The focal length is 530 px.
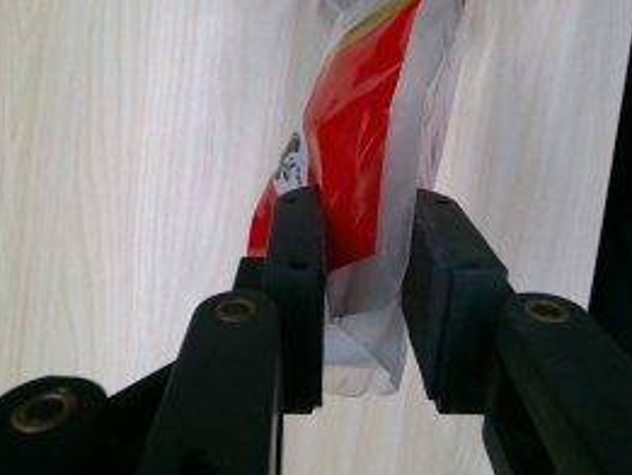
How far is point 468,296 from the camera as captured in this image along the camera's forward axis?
82 mm

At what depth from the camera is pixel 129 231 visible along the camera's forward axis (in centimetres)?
39.1

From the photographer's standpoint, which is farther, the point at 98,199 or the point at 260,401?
the point at 98,199

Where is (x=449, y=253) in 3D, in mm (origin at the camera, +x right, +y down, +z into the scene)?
(22, 3, 87)

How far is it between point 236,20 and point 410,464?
0.33 meters

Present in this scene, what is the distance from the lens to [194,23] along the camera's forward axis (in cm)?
37.6

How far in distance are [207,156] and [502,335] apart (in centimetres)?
32.8

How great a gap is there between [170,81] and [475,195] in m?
0.23

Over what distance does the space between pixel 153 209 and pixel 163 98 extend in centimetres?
8.1

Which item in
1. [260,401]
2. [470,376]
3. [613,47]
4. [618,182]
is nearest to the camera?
[260,401]

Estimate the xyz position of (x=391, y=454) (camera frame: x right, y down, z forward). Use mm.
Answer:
(52, 150, 363)

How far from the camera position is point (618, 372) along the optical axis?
63 mm

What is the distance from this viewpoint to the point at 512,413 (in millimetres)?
77

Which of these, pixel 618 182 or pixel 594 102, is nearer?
pixel 594 102

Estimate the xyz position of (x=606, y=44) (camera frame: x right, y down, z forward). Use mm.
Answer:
(185, -123, 328)

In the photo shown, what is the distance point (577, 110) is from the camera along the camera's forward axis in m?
0.33

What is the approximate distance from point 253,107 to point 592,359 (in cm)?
33.3

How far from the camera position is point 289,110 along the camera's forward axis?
36.5 cm

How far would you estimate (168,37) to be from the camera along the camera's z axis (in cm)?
38.0

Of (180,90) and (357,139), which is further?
(180,90)

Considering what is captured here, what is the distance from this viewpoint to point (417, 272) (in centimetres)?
9.7

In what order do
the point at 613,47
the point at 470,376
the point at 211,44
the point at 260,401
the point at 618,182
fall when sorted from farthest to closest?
the point at 618,182, the point at 211,44, the point at 613,47, the point at 470,376, the point at 260,401

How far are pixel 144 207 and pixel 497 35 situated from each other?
10.74 inches
